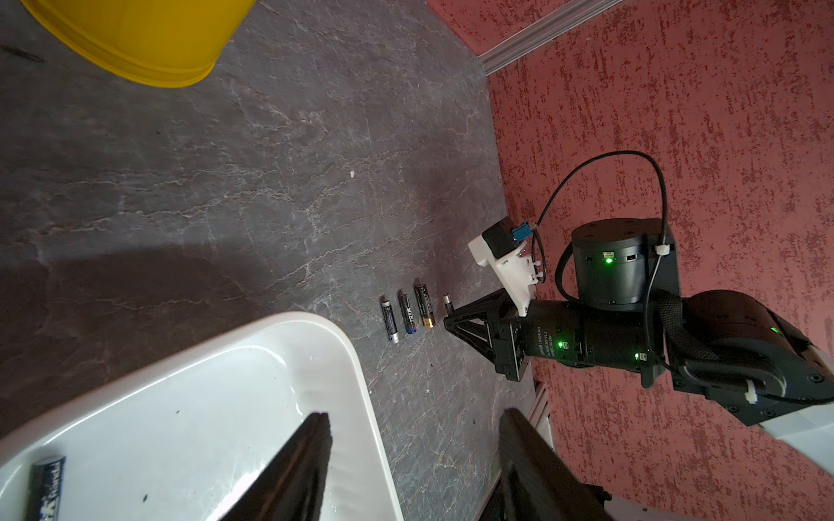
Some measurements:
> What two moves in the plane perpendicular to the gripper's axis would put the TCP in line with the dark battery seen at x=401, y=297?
Move 1.4 cm to the left and 9.8 cm down.
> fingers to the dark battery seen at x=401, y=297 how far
About 23.5 cm straight-line.
